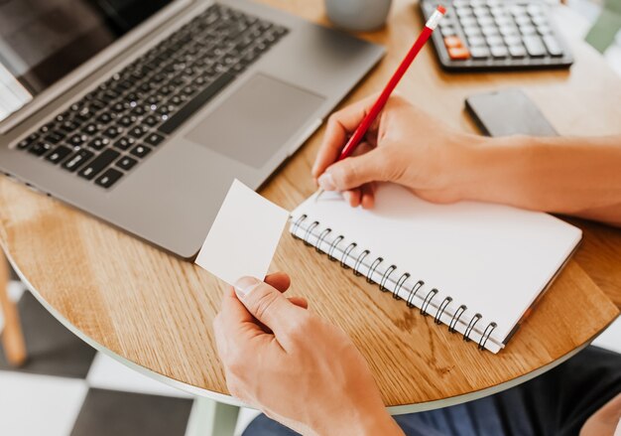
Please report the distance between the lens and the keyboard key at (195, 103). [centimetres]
72.8 cm
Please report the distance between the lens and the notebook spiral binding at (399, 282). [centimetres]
59.0 cm
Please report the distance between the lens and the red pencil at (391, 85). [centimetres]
63.5 cm
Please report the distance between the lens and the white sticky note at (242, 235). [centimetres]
55.5 cm
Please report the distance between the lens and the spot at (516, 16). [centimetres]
82.0 cm
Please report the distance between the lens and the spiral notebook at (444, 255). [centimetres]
60.5 cm
